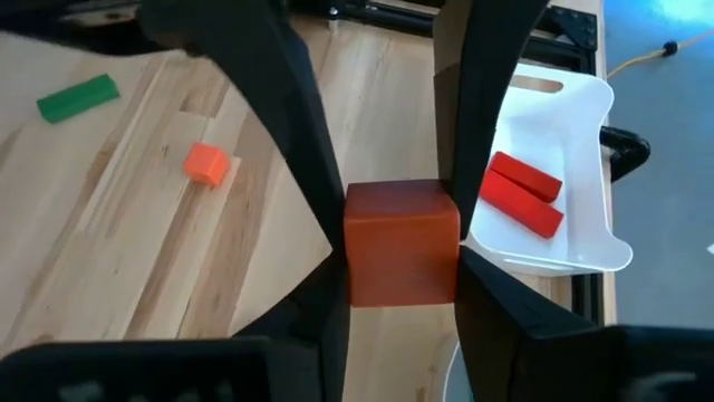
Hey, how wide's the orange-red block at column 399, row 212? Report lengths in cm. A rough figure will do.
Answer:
3 centimetres.
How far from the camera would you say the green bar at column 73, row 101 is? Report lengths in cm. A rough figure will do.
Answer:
38 centimetres.
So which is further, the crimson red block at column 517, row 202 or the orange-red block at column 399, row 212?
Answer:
The crimson red block.
